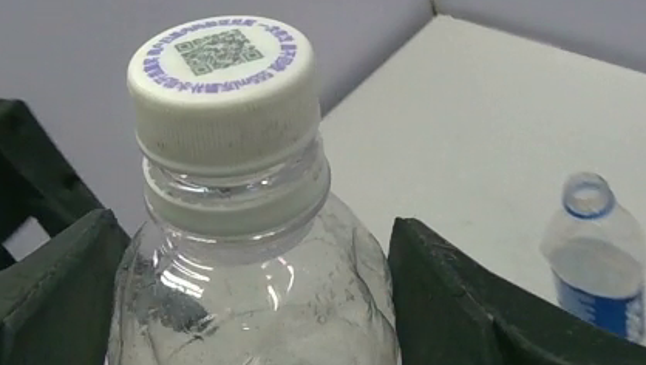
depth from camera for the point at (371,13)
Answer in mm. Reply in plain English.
Looking through the camera, the point at (371,13) is about 953 mm away.
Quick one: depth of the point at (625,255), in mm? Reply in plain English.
From where the picture was taken, the point at (625,255) is about 467 mm away.
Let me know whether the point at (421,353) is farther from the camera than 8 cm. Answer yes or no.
Yes
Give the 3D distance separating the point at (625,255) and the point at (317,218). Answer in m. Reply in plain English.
The distance from the point at (625,255) to the point at (317,218) is 0.397 m.
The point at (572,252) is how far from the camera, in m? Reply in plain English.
Seen from the camera, the point at (572,252) lies at a depth of 0.483 m.
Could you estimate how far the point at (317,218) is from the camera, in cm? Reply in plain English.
The camera is separated from the point at (317,218) by 12.9 cm.
